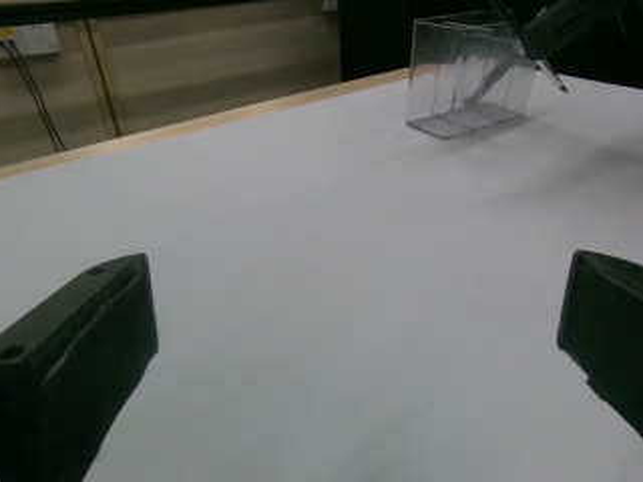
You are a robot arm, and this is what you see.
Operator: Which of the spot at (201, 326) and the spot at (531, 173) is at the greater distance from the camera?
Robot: The spot at (531, 173) is the farther one.
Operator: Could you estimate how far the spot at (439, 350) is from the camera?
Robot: 215 millimeters.
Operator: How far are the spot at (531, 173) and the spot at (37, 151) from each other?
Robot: Close to 1415 millimeters.
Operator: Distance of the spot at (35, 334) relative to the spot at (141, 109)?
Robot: Somewhere around 1581 millimeters.
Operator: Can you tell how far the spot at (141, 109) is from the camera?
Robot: Somewhere near 1463 millimeters.
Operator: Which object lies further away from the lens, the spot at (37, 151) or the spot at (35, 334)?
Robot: That would be the spot at (37, 151).
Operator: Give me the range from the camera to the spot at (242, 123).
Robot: I'd estimate 466 millimeters.
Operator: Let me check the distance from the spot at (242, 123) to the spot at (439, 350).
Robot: It's about 340 millimeters.
